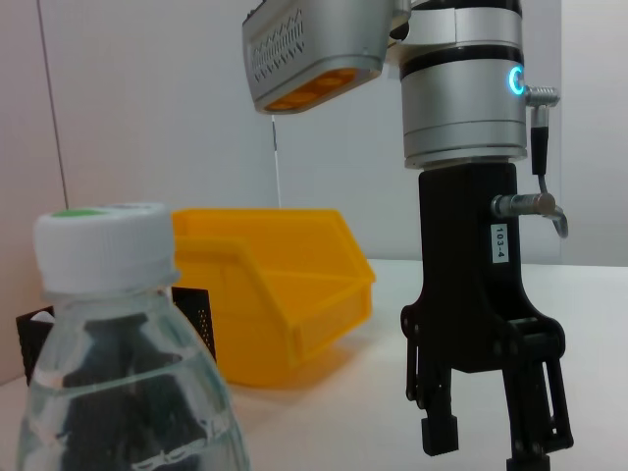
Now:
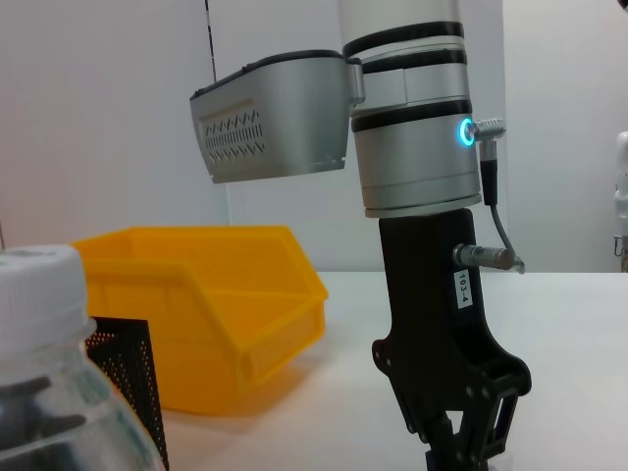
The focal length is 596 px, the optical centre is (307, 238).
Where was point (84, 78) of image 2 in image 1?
[147, 64]
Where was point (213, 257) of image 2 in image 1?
[265, 239]
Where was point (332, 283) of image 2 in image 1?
[380, 270]
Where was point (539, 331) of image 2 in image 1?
[588, 322]
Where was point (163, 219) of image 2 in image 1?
[217, 202]
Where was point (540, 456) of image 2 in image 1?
[584, 440]
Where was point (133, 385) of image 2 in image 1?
hidden
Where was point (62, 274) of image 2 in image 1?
[155, 225]
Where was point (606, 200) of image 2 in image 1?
out of view
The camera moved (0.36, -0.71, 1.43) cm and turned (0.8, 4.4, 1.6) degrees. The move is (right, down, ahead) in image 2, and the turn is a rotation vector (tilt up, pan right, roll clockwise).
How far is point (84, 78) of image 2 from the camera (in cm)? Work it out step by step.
Match in image 1: (147, 64)
Lens distortion: small
Corrected for the turn = (147, 64) rotated by (-0.8, -4.4, -1.6) degrees = (93, 74)
Parallax in x = 93 - 84 = 9 px, too small to triangulate
Depth: about 63.8 cm
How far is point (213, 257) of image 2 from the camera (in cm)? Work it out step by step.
Match in image 1: (265, 239)
Lens distortion: small
Corrected for the turn = (265, 239) rotated by (-0.8, -4.4, -1.6) degrees = (219, 249)
Parallax in y = 249 - 257 = -8 px, too small to triangulate
Depth: about 55.2 cm
